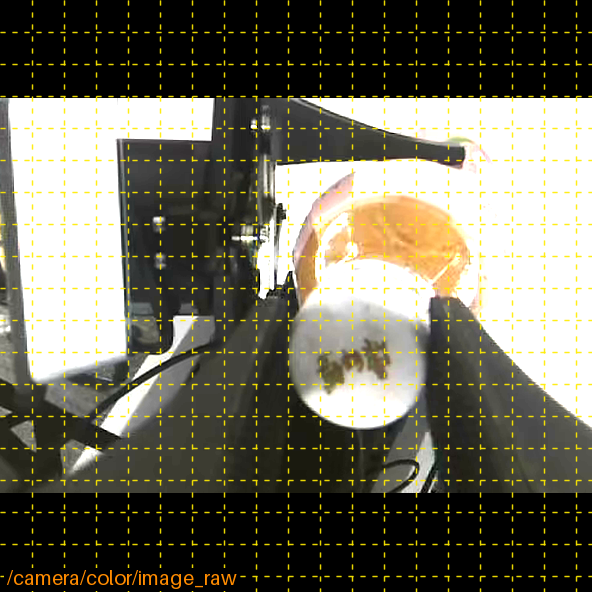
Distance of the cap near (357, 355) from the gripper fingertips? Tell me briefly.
0.7 centimeters.
